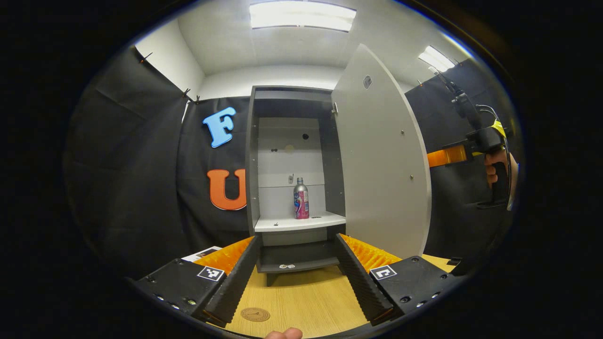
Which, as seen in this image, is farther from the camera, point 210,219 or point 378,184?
point 210,219

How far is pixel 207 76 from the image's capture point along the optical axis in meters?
1.47

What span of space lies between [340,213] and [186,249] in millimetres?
1071

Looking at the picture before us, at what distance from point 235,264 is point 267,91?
2.374 ft

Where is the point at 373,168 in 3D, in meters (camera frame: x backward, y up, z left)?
(-0.392, 0.007, -0.208)

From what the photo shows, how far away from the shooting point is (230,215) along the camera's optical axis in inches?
33.41

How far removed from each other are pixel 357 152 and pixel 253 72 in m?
2.00

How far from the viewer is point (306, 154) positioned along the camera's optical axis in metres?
0.83

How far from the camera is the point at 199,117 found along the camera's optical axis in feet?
3.14

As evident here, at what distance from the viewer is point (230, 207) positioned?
0.86 m

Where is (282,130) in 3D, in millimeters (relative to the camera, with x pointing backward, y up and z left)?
(-831, 262, 100)

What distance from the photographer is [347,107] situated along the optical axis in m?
0.51

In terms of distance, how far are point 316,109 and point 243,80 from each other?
146.9 cm

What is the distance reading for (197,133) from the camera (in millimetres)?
926

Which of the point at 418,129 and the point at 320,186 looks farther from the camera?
the point at 320,186

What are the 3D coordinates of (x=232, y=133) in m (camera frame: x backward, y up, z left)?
(-1.002, 0.309, 0.493)

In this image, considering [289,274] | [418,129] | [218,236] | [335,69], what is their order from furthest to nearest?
[335,69]
[218,236]
[289,274]
[418,129]

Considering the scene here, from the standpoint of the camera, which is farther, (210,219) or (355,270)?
(210,219)

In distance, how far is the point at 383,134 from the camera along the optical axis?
1.119 feet

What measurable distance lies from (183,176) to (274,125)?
2.467 feet

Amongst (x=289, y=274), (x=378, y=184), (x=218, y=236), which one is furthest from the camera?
(x=218, y=236)

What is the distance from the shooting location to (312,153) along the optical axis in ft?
2.76

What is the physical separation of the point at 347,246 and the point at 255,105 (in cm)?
70.4
